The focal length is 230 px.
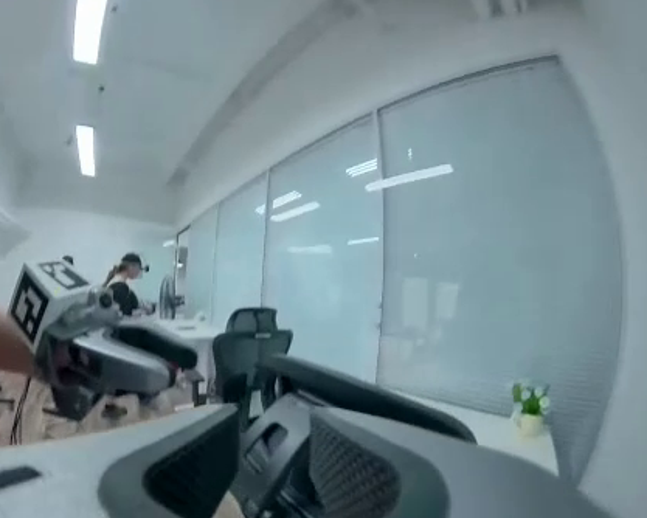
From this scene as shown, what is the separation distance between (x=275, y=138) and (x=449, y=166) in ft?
5.40

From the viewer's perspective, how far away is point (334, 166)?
164.3cm

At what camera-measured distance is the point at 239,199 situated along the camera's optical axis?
8.256 ft

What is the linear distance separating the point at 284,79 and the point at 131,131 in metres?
2.27

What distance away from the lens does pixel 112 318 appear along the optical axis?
0.17m

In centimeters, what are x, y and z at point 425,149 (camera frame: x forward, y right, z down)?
(122.1, 56.0, -59.8)

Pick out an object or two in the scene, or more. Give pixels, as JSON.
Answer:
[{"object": "chair", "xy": [290, 439]}]

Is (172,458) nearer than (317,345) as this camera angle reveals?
Yes

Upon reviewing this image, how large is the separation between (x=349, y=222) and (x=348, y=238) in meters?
0.10

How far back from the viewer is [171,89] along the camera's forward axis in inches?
82.23

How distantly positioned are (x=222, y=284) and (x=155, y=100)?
2.44m

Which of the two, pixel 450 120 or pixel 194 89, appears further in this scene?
pixel 194 89

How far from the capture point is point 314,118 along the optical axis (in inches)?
71.92

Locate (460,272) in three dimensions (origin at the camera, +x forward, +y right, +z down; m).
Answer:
(1.046, 0.640, 0.047)

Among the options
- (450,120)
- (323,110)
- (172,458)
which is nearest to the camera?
(172,458)

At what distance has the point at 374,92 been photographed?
4.802ft

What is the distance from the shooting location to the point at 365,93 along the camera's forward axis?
1.51m

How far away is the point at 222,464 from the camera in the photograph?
0.07 metres
